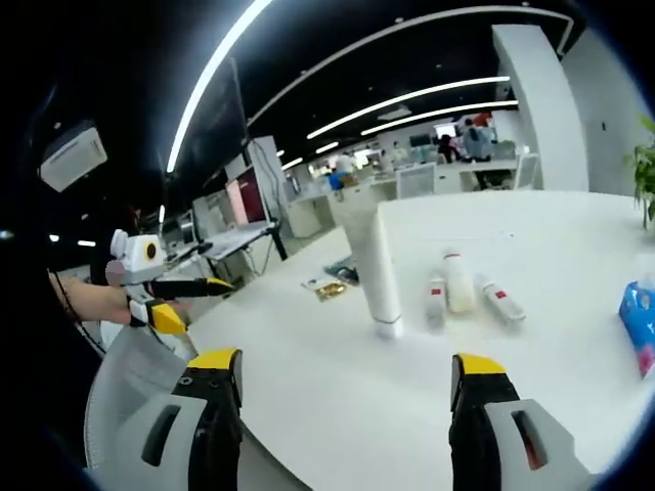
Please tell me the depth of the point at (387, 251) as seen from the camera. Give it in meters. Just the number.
0.240
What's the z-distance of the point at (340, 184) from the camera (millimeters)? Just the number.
3154
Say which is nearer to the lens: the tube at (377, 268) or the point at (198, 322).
tube at (377, 268)
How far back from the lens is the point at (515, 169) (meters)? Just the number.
1.595
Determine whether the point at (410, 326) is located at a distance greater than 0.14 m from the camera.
Yes
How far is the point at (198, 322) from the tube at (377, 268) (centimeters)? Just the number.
55.3
